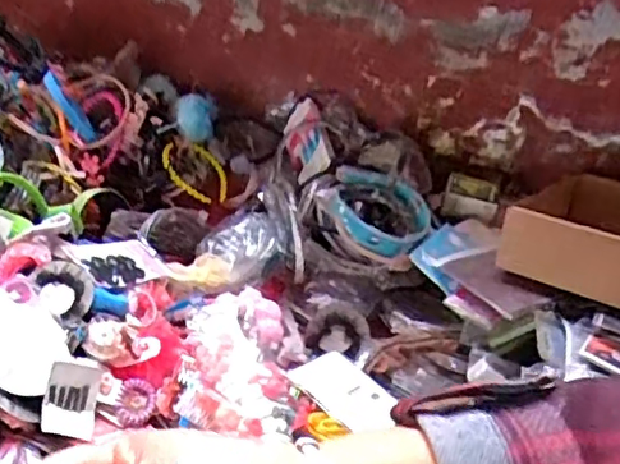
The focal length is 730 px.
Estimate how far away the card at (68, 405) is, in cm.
82.0
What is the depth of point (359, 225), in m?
1.016
